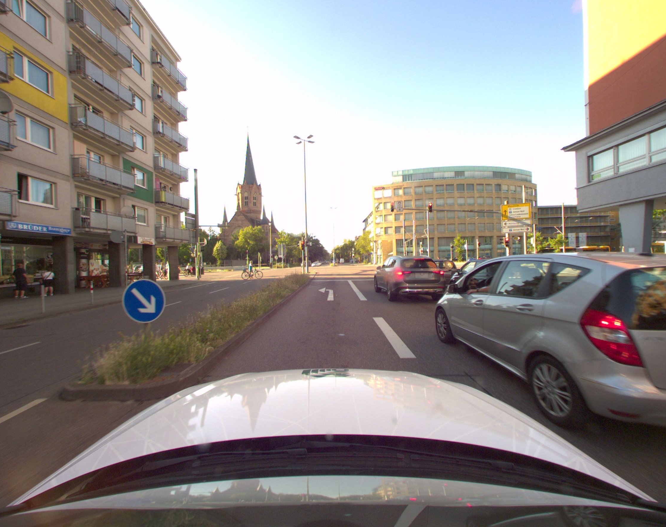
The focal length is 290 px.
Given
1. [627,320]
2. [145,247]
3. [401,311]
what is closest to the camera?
[627,320]

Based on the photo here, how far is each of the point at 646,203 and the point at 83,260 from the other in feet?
108

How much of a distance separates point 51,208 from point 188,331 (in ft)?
51.0

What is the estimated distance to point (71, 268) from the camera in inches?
597

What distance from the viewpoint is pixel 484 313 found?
12.8ft

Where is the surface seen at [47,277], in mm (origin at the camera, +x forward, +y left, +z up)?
(14173, 14646, -726)

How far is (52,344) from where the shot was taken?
5800 mm

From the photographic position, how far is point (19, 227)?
12.2m

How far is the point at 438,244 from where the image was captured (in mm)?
78972

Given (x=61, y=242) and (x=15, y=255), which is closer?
(x=61, y=242)

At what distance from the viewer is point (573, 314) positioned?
2.59 m

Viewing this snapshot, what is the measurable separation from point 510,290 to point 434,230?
79.7 metres

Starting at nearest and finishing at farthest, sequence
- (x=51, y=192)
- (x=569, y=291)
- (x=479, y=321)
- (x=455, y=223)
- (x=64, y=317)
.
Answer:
(x=569, y=291) → (x=479, y=321) → (x=64, y=317) → (x=51, y=192) → (x=455, y=223)

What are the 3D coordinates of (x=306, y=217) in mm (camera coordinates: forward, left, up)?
(30423, 2831, 4874)

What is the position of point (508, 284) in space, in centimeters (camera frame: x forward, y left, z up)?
(402, -239, -28)

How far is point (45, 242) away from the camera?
1642 cm

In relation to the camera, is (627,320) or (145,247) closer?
(627,320)

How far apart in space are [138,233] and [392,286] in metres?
19.6

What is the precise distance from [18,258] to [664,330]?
26.7 meters

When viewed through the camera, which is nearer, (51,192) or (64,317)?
(64,317)

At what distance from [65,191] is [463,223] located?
81.2 m

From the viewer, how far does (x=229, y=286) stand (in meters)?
18.8

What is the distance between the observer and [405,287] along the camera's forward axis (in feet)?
31.6
